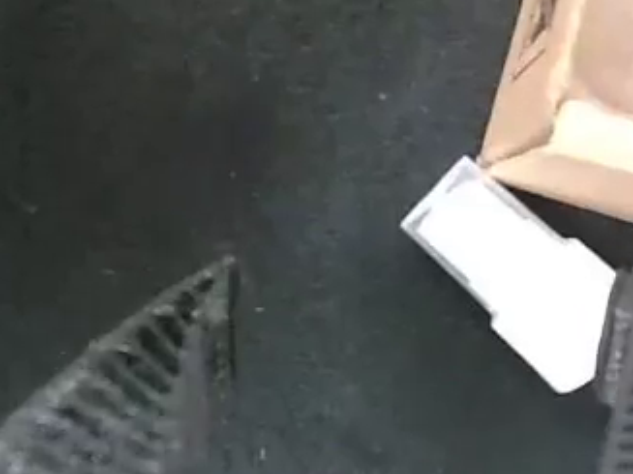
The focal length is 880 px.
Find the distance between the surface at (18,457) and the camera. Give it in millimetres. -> The depth is 96 millimetres.
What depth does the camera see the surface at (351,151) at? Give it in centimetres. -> It's 16.7 centimetres away.
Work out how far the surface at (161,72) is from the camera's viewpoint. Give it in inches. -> I'd estimate 6.6 inches.
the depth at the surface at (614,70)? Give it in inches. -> That's 6.5 inches.
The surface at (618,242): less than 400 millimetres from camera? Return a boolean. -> True
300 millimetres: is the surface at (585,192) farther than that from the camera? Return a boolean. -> False
